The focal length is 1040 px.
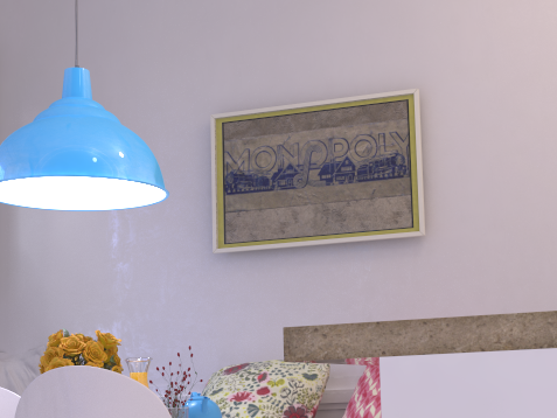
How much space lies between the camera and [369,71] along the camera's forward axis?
4.54 m

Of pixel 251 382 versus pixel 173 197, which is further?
pixel 173 197

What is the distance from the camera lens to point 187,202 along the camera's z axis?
15.8 ft

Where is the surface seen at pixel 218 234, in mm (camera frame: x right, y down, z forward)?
(-259, 113, 4639)

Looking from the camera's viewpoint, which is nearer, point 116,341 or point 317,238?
point 116,341

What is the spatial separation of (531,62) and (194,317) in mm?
1852

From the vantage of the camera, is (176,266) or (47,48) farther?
(47,48)

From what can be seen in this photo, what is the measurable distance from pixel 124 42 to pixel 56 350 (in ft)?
7.89

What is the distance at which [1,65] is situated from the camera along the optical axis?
17.5ft

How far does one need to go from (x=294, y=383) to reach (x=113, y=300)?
1136 millimetres

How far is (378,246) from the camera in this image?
4.39 m

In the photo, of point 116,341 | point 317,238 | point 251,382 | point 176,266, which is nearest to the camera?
point 116,341

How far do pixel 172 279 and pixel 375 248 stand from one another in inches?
38.4

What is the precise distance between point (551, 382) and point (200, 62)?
12.6 ft

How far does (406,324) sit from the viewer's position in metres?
1.29

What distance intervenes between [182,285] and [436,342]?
3530mm

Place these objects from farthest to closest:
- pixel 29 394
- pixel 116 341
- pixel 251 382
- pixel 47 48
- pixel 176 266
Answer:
1. pixel 47 48
2. pixel 176 266
3. pixel 251 382
4. pixel 116 341
5. pixel 29 394

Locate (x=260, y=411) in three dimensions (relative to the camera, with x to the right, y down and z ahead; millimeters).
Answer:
(-68, 787, 4025)

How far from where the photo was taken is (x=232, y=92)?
480 cm

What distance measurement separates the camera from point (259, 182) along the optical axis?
15.1 ft

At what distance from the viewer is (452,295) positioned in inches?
167

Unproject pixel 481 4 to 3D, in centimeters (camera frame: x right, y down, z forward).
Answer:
(86, -87, 438)

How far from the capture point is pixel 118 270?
4890 millimetres
